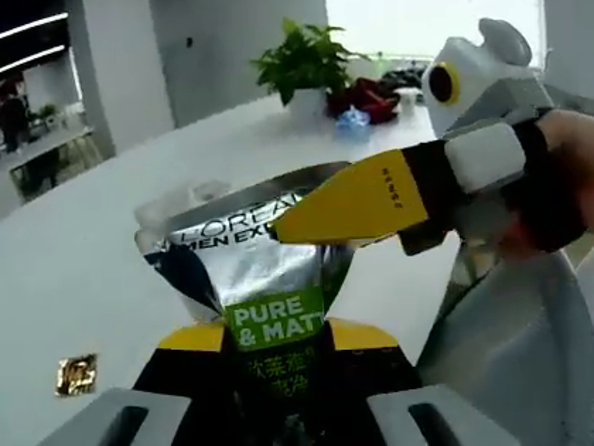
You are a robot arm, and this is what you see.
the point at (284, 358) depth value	9.9 centimeters
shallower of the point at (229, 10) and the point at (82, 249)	the point at (82, 249)
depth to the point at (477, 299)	27.9 centimeters
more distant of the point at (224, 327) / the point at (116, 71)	the point at (116, 71)
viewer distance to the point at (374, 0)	175.2 centimeters
